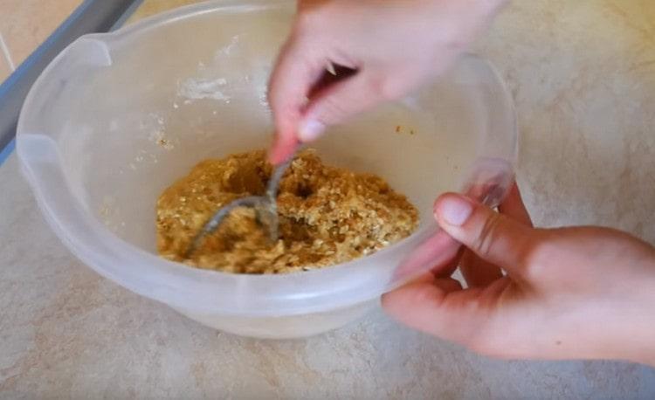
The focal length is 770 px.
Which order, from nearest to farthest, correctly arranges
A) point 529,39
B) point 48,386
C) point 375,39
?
point 375,39 < point 48,386 < point 529,39

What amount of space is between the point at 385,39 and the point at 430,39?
0.08ft

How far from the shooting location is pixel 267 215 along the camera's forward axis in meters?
0.54

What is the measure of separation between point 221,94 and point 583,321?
35 centimetres

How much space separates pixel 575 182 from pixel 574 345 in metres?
0.24

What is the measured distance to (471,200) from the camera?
424mm

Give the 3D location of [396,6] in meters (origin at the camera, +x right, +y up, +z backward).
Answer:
(0.03, 0.10, -0.38)

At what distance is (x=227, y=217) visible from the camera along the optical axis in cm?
53

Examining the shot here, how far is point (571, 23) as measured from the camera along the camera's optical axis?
2.52 ft

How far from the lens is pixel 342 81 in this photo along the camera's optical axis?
0.41 metres

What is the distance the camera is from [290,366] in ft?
1.67

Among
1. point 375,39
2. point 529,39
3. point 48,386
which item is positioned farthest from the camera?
point 529,39

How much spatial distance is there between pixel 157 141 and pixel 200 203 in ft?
0.27

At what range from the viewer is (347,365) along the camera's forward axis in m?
0.51

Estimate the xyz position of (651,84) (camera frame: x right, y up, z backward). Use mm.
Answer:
(297, 106, -709)

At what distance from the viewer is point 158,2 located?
792 millimetres

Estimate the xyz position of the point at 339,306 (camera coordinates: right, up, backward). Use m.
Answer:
(0.01, -0.06, -0.41)

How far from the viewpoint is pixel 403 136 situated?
602 millimetres

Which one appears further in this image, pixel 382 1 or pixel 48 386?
pixel 48 386

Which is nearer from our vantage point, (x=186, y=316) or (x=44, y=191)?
(x=44, y=191)

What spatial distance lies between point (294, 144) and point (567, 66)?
14.7 inches

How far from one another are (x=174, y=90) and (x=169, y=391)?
0.78 feet

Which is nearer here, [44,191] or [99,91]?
[44,191]
